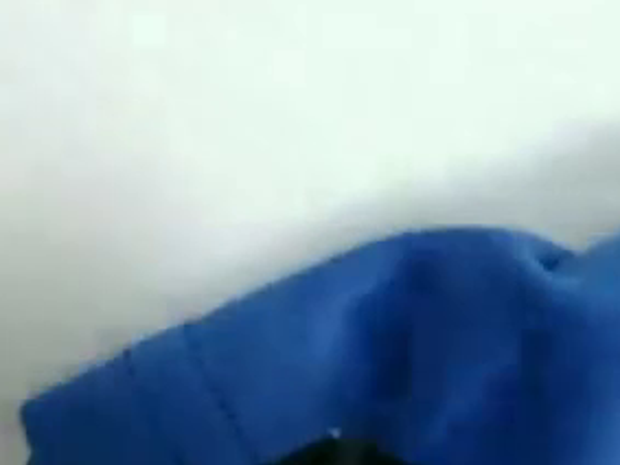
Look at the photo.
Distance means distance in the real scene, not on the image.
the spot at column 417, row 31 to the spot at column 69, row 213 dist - 5.0 centimeters
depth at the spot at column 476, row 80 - 13.0 centimeters
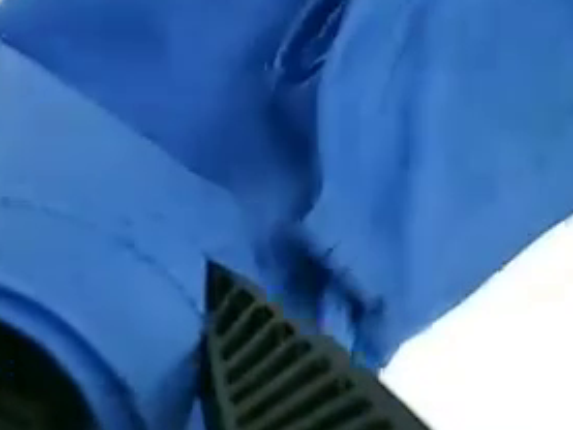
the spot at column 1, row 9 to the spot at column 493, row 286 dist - 12.9 centimeters
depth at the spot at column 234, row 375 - 10.6 centimeters
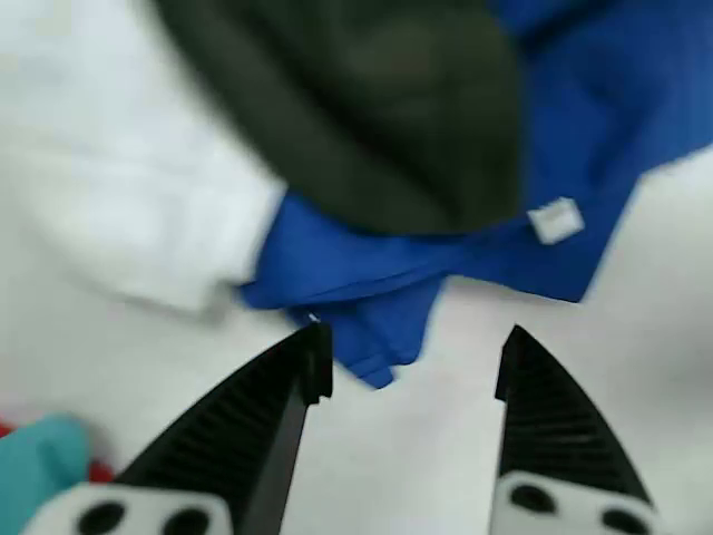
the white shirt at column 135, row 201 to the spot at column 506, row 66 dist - 13.8 centimeters
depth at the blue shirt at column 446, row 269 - 19.4 centimeters
